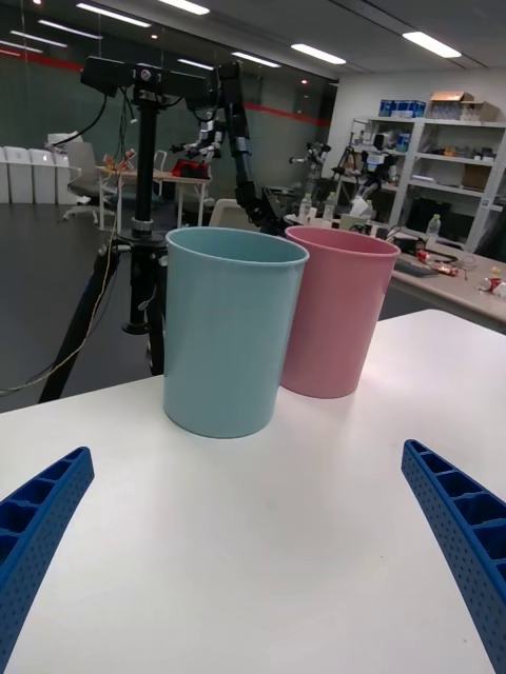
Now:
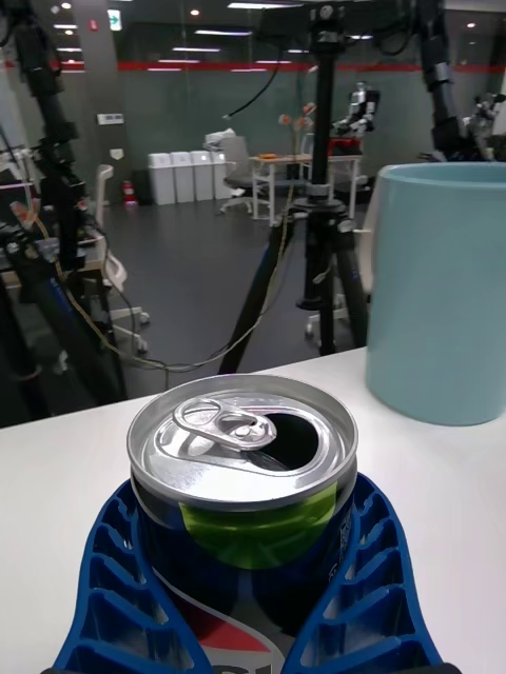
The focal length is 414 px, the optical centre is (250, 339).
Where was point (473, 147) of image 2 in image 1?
[269, 207]
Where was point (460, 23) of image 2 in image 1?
[296, 79]
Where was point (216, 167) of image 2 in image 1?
[59, 171]
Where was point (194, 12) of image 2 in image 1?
[37, 1]
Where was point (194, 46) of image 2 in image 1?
[36, 35]
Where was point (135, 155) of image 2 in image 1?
out of view
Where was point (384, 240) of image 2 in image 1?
[168, 291]
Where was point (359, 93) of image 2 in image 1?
[208, 121]
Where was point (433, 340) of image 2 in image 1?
[206, 372]
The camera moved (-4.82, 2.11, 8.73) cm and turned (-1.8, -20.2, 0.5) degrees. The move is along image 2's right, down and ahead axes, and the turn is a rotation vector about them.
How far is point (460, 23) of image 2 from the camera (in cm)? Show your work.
Same point in image 1: (296, 79)
Lens distortion: small
Without the rotation = (296, 79) rotated by (1.8, 20.2, -0.5) degrees = (457, 29)
Parallax in y = 29 - 23 = 6 px, too small to triangulate
Estimated depth ~ 607.1 cm
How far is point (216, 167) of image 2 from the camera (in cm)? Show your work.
Same point in image 1: (59, 171)
Lens distortion: small
Without the rotation = (59, 171) rotated by (1.8, 20.2, -0.5) degrees = (214, 173)
Parallax in y = 173 - 167 = 6 px, too small to triangulate
Estimated depth ~ 620.0 cm
